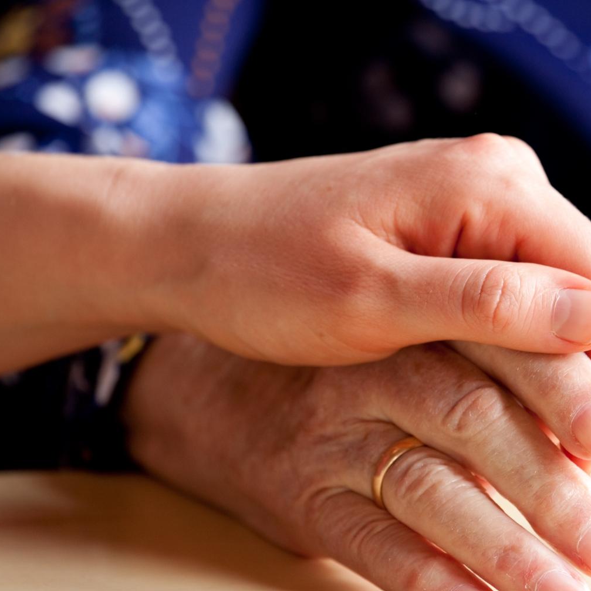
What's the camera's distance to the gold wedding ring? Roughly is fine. 37 centimeters
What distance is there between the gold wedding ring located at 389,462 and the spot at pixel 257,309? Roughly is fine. 5 centimeters
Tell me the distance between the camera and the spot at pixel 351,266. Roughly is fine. 35 centimeters
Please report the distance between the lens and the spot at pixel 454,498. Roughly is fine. 36 centimeters
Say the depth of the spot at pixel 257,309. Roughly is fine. 36 centimeters
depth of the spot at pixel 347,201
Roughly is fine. 35 centimeters
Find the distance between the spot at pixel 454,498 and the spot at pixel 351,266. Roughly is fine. 6 centimeters
